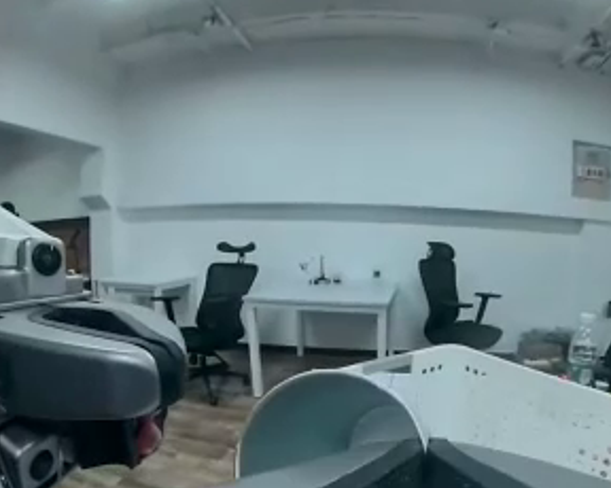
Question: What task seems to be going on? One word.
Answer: Grasping

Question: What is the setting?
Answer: A white-walled office or lab

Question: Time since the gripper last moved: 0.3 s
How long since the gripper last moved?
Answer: 0.3 s

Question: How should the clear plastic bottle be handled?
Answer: Grip it gently around the middle and keep it upright so it doesn't crush or spill.

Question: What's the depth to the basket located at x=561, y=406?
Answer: ~0.26 m.

